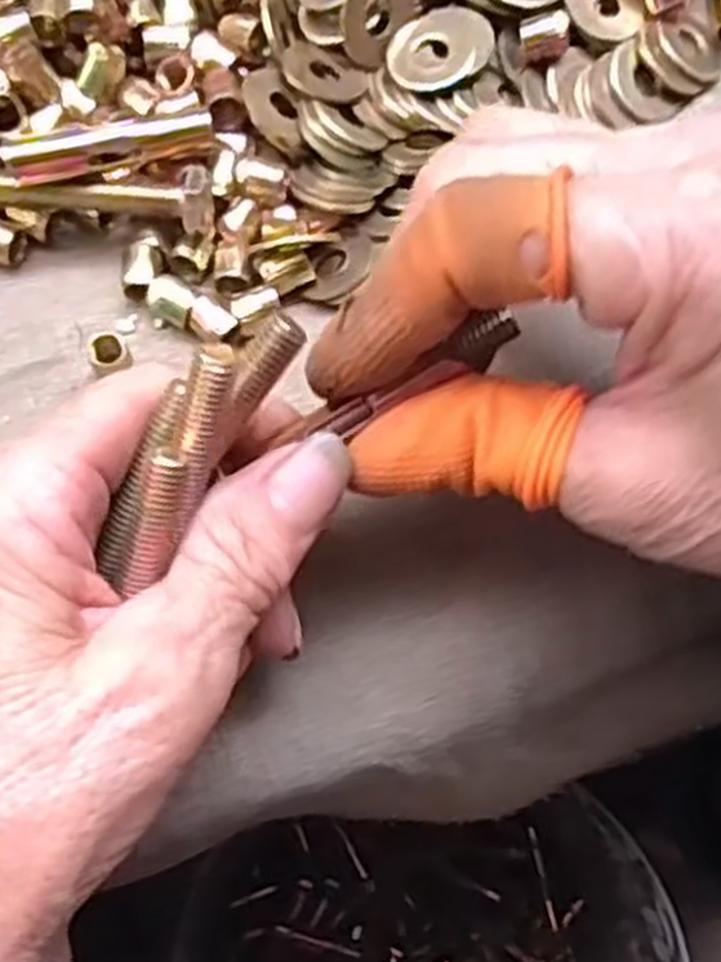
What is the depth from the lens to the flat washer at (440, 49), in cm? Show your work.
Edges: (386, 49), (495, 49)
Real size across the line of sight ≈ 2.7 cm
Size in pixels = 495 − 386 = 109 px
Focal length ≈ 970 px
Distance = focal length × real size ÷ size in pixels = 970 × 2.7 ÷ 109 = 24.0 cm
